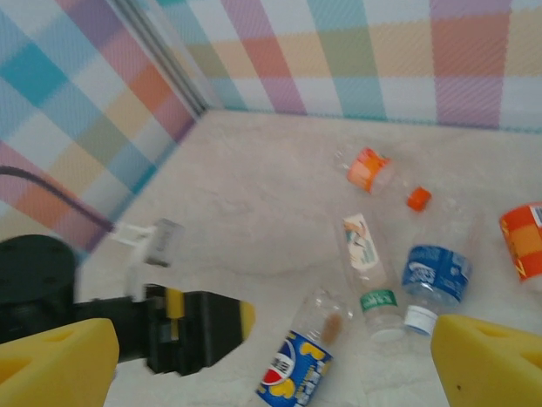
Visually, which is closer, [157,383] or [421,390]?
[421,390]

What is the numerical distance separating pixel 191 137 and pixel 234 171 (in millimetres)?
216

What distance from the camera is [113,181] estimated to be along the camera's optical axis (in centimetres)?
80.0

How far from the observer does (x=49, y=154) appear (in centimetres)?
68.1

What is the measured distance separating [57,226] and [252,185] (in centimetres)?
43.5

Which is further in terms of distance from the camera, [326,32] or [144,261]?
[326,32]

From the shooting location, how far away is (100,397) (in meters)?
0.09

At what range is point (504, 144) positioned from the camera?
482 millimetres

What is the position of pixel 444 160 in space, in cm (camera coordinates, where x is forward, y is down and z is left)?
(50.7, -6.3, -25.7)

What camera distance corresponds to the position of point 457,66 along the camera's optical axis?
475 millimetres

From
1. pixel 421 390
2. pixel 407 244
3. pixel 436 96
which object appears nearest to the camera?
pixel 421 390

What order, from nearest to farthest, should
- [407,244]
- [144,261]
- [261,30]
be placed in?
[144,261]
[407,244]
[261,30]

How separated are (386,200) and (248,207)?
238mm

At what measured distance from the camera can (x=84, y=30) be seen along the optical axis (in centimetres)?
68.3

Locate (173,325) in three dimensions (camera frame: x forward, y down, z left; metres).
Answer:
(0.279, 0.100, 0.080)

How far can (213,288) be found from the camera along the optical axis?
541 mm

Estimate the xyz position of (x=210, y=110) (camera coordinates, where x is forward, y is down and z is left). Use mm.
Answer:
(887, -242, 157)

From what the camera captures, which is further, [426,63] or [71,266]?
[426,63]

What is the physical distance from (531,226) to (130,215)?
27.76 inches

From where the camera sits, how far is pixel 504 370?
66 mm

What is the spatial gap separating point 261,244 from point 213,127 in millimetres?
386

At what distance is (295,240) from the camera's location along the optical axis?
1.744 ft

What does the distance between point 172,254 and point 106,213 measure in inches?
22.27
